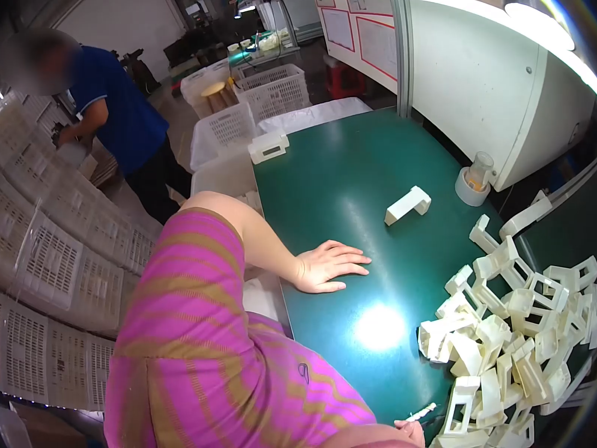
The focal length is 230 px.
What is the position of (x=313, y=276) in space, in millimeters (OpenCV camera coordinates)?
(29, 101, 431)

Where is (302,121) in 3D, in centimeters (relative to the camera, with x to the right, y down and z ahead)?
(2.7, -49.1, 102.7)

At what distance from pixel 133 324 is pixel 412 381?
1.431 feet

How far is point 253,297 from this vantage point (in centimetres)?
53.7

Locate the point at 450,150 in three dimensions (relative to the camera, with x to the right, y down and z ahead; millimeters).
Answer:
(467, -224, 558)

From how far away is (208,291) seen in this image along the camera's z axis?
0.14 meters

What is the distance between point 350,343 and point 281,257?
0.21m

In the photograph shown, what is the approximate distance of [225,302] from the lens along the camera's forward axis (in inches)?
5.98

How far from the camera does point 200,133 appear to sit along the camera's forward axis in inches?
47.05

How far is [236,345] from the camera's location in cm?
13.2

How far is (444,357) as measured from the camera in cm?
28.0

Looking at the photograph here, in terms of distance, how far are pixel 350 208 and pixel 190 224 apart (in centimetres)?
40.7

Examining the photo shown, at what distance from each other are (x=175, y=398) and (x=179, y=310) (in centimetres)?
5.7

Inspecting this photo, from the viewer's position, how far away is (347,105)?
1.04 meters

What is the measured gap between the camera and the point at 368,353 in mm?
360

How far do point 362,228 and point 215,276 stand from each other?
39.8cm

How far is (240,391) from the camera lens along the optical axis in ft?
0.36
